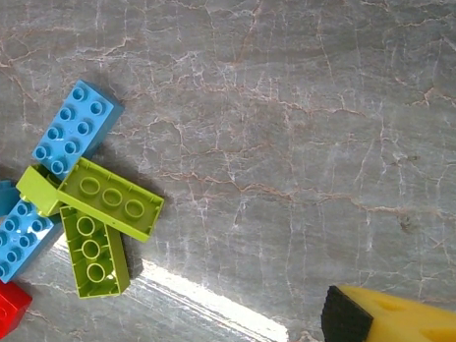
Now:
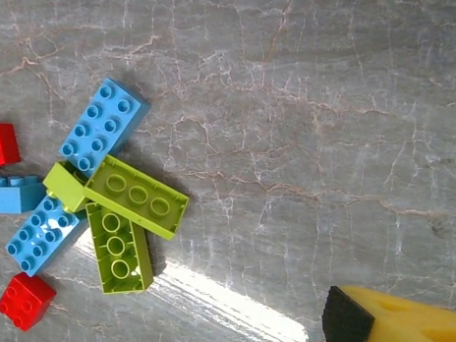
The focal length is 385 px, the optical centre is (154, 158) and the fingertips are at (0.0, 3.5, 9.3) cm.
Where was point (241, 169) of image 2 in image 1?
[215, 170]
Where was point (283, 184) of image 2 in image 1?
[257, 183]
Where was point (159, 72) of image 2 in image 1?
[132, 73]
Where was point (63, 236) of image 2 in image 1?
[38, 240]
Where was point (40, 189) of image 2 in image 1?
[14, 193]
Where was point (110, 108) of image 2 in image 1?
[83, 110]
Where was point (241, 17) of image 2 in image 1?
[212, 18]
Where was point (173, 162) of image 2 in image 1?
[147, 164]
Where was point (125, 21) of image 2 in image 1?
[97, 22]
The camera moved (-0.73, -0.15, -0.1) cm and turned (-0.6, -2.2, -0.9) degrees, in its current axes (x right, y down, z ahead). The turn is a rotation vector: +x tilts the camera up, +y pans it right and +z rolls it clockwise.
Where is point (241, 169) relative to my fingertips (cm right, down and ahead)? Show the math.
Match in image 1: (215, 170)
Lens distortion: small
Without the rotation = (215, 170) rotated by (0.6, 2.2, 0.9) degrees = (230, 167)
Parallax in x = 230 − 241 = -11 px
Pixels from centre = 230 − 154 = 76 px
Depth = (focal length × move right − pixels from centre × move ahead) ÷ parallax = (385 × (-0.73) − 76 × (-0.1)) ÷ (-11) = (-281.05 − (-7.6)) ÷ (-11) = -273.45 ÷ (-11) = 24.9 cm
Right of the camera = (x − centre x) × depth ÷ focal length = (241 − 154) × 24.9 ÷ 385 = 5.6 cm
Down from the camera = (y − centre y) × depth ÷ focal length = (169 − 158) × 24.9 ÷ 385 = 0.7 cm
Offset = (right, down, depth) − fingertips = (5.6, 0.7, 24.9) − (0.0, 3.5, 9.3) = (5.6, -2.8, 15.6) cm
Between the fingers? no
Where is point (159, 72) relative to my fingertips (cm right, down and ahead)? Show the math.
Match in image 1: (132, 73)
Lens distortion: small
Without the rotation = (132, 73) rotated by (0.6, 2.2, 0.9) degrees = (148, 69)
Parallax in x = 148 − 159 = -11 px
Pixels from centre = 148 − 154 = -6 px
Depth = (focal length × move right − pixels from centre × move ahead) ÷ parallax = (385 × (-0.73) − (-6) × (-0.1)) ÷ (-11) = (-281.05 − 0.6) ÷ (-11) = -281.65 ÷ (-11) = 25.6 cm
Right of the camera = (x − centre x) × depth ÷ focal length = (159 − 154) × 25.6 ÷ 385 = 0.3 cm
Down from the camera = (y − centre y) × depth ÷ focal length = (72 − 158) × 25.6 ÷ 385 = -5.7 cm
Offset = (right, down, depth) − fingertips = (0.3, -5.7, 25.6) − (0.0, 3.5, 9.3) = (0.3, -9.2, 16.3) cm
Between the fingers? no
